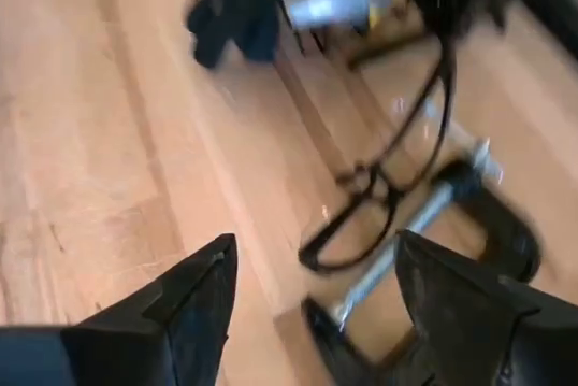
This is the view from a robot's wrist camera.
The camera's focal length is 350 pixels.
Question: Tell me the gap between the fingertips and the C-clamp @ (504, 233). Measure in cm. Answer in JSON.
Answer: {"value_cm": 15.7}

